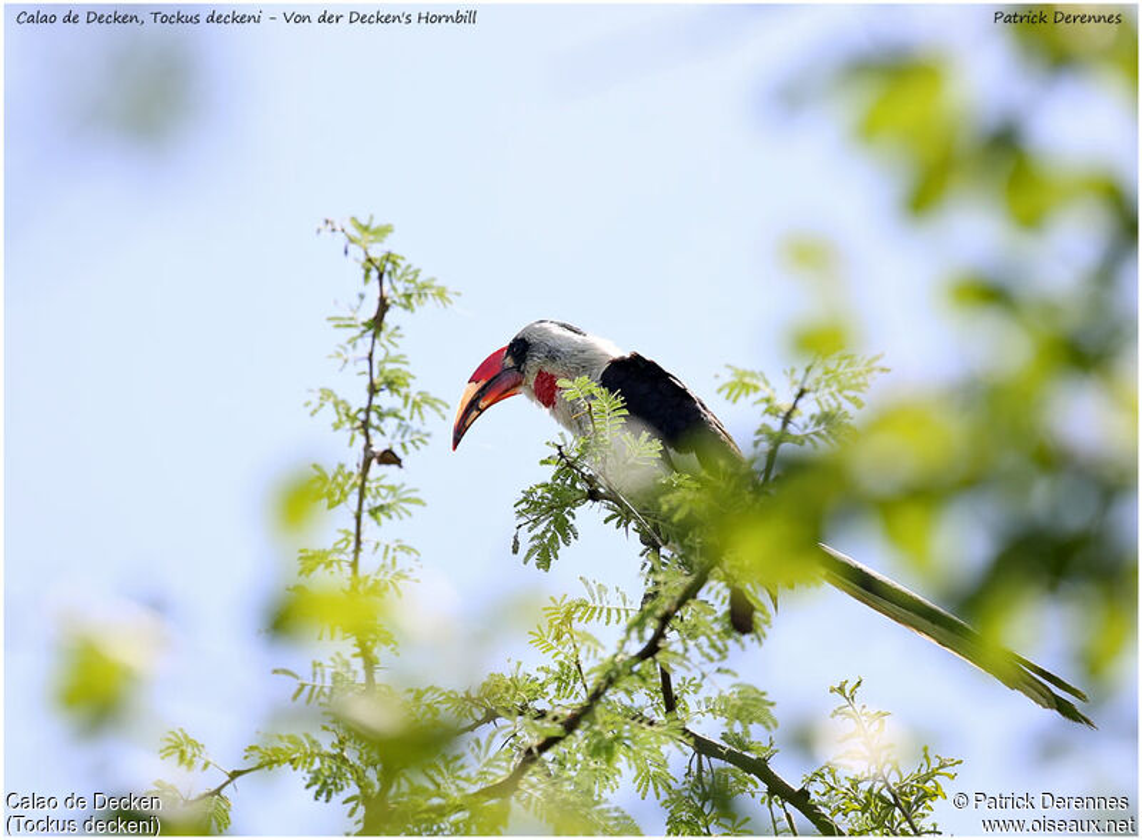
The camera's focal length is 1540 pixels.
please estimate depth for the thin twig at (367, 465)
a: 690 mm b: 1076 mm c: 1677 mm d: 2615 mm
b
